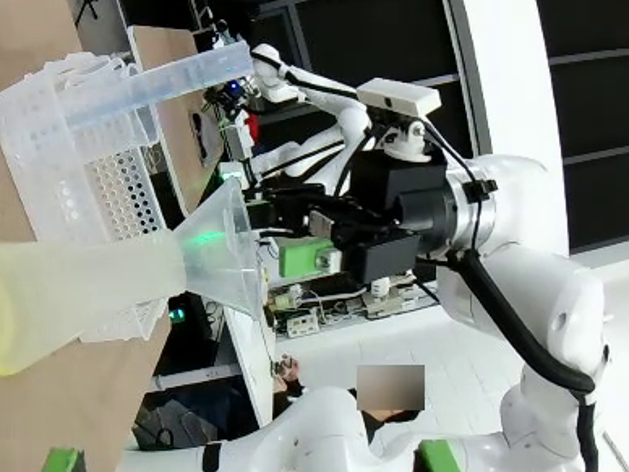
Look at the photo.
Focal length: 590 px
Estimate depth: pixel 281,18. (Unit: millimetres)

I'd estimate 4149 mm.

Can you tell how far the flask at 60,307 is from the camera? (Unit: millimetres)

366 mm.

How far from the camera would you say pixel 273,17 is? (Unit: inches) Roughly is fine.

Maybe 163 in.

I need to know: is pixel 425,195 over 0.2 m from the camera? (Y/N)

Y

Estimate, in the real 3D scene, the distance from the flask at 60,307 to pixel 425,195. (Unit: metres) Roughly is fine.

Around 0.29 m, point to point.

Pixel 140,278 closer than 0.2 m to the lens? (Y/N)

N

